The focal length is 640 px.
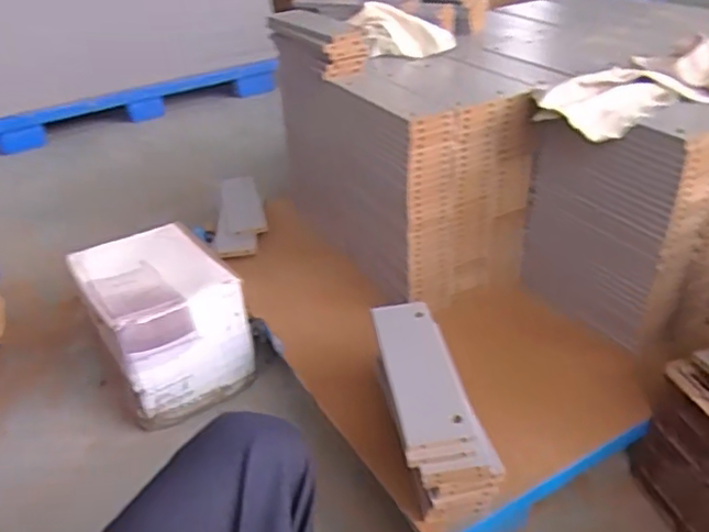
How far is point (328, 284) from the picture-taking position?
1.170 m

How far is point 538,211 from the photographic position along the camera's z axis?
109.0 cm

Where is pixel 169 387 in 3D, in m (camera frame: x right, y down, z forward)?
(-0.314, 0.207, 1.081)

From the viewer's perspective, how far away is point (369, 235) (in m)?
1.145

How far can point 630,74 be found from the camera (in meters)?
0.942

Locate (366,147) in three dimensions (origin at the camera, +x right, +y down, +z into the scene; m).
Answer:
(0.021, -0.202, 1.083)

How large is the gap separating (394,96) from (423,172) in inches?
9.50

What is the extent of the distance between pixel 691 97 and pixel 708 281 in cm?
27.9

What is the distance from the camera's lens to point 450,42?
1138mm

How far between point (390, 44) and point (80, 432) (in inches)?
35.14

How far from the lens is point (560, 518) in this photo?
3.044 ft

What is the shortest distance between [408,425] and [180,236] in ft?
2.153

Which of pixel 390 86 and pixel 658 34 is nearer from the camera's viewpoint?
pixel 390 86

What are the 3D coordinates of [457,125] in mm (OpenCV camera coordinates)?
(155, -211, 956)

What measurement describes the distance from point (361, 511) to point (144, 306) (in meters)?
0.480

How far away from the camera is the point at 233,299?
3.569ft

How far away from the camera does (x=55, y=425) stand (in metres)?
1.123

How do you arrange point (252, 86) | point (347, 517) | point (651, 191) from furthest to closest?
point (252, 86) → point (347, 517) → point (651, 191)

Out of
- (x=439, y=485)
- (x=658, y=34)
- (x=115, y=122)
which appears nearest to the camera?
(x=439, y=485)

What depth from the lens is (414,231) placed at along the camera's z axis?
1.024m

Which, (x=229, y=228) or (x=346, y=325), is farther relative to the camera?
(x=229, y=228)

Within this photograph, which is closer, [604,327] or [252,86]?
[604,327]

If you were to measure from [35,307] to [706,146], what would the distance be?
1.288m
